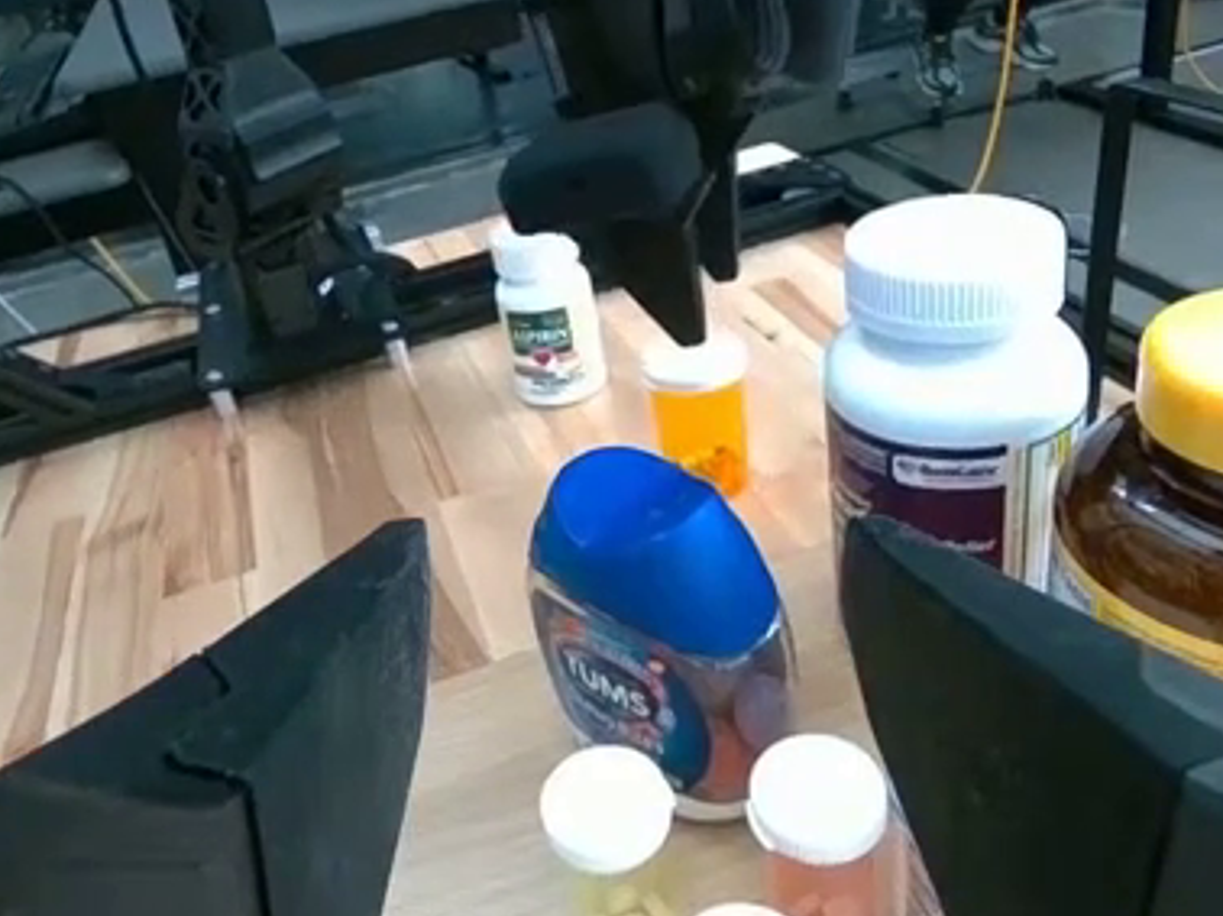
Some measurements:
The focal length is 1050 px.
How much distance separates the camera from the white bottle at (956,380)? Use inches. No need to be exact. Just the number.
10

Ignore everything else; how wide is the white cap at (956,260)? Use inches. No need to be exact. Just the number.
2

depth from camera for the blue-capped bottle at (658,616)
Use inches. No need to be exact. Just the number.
9

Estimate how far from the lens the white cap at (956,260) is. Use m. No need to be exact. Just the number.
0.24

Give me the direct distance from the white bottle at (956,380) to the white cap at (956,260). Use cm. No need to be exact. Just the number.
3

